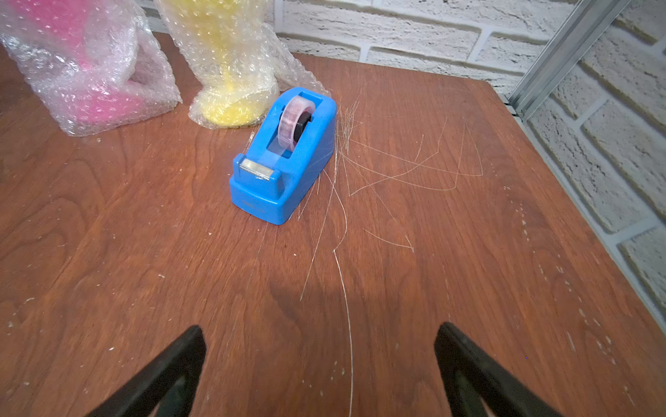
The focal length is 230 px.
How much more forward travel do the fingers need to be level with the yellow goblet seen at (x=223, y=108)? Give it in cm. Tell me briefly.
19cm.
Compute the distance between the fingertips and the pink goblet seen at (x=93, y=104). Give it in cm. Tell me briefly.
approx 27cm
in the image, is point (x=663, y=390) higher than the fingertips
No.
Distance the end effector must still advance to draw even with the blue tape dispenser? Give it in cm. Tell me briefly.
About 12cm, forward only.
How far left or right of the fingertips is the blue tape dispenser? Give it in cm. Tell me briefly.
Best guess: 3cm left.
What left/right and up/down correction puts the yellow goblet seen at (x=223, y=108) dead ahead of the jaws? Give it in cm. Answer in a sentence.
You'd go 10cm left and 6cm up.
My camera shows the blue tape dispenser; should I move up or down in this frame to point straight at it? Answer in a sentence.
Camera frame says up.
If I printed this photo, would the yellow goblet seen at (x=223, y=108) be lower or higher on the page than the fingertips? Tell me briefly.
In the photo, the yellow goblet seen at (x=223, y=108) appears higher than the fingertips.
